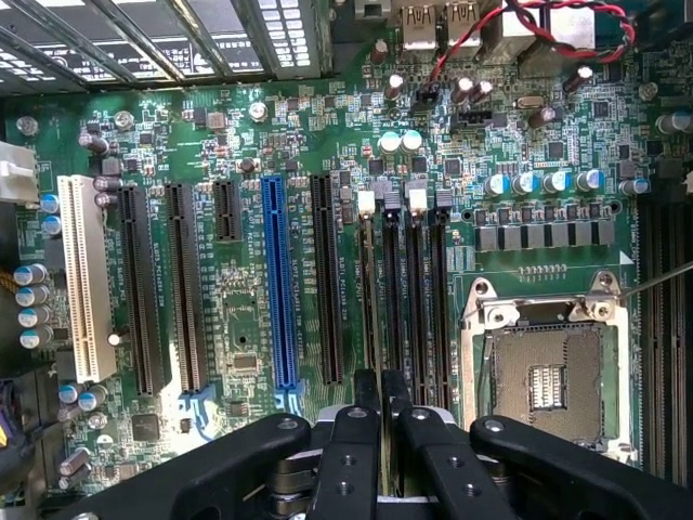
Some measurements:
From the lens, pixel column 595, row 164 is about 19 centimetres away.
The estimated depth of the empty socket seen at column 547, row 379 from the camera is 19 centimetres.
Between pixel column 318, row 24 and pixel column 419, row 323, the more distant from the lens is pixel column 419, row 323.
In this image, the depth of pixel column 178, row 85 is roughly 18 centimetres.
